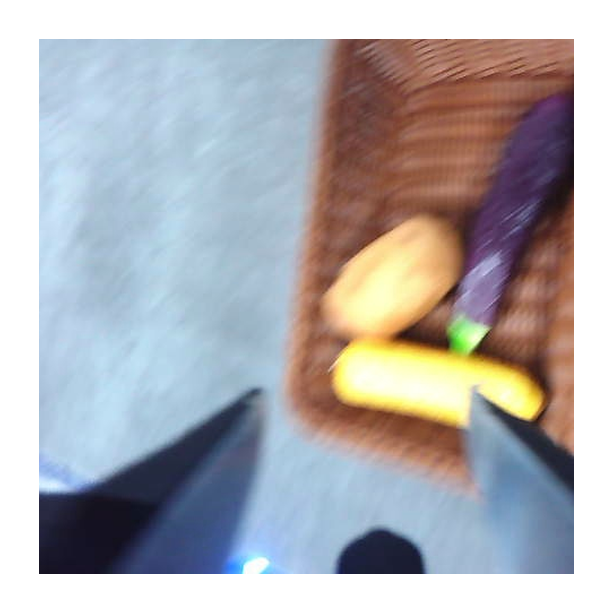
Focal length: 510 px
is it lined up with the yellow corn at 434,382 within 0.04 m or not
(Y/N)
N.

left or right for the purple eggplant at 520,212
Right.

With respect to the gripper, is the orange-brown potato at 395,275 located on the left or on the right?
Right.

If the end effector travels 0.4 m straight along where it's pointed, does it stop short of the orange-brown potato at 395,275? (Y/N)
N.

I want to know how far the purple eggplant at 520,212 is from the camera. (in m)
0.302 m.

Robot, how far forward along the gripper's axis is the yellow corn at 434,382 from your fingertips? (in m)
0.158 m.

